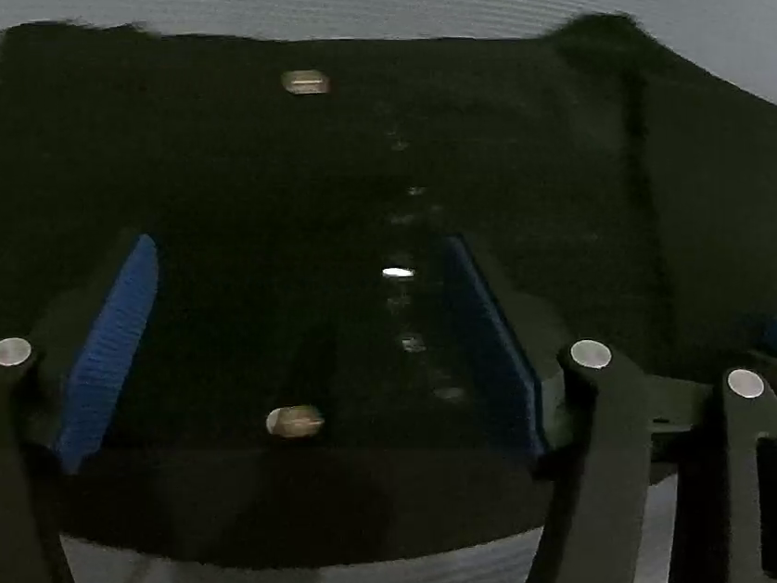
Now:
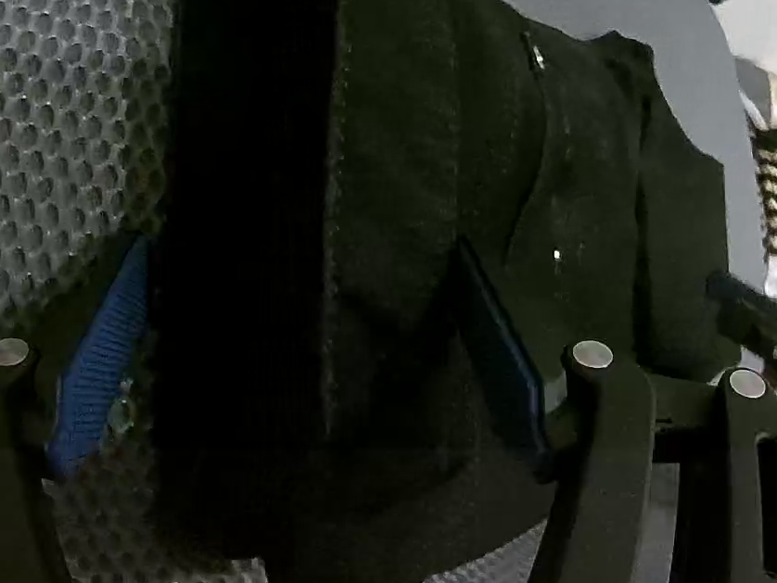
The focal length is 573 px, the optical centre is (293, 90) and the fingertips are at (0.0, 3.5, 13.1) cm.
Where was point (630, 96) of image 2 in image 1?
[599, 79]
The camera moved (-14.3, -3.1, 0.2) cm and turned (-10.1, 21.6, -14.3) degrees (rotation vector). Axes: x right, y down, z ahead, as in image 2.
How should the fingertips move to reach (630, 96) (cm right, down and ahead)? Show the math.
In image 1: (599, 79)
Lens distortion: too large to triangulate
Depth ≈ 28.2 cm
Right of the camera ≈ 19.0 cm
Down from the camera ≈ 0.4 cm
Offset = (right, down, depth) - fingertips = (19.0, 0.4, 28.2) - (0.0, 3.5, 13.1) = (19.0, -3.1, 15.1) cm
Would the fingertips close on that exact spot? no
